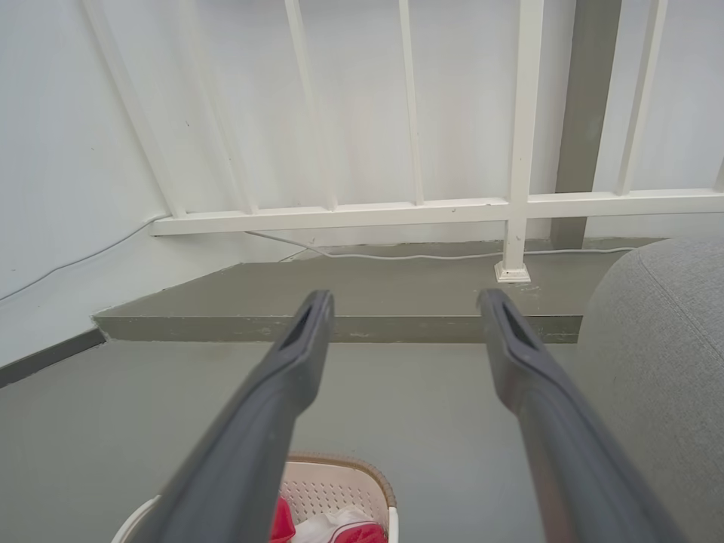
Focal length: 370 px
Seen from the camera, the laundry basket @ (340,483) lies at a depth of 43.3 centimetres.
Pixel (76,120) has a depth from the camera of 75.7 centimetres.
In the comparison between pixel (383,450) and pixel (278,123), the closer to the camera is pixel (383,450).
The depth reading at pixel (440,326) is 73.4 centimetres.
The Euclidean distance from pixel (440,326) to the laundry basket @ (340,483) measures 37.8 centimetres.
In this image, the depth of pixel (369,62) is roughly 85.1 centimetres.
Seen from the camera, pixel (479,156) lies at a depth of 90.5 centimetres.
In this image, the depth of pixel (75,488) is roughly 60.9 centimetres.
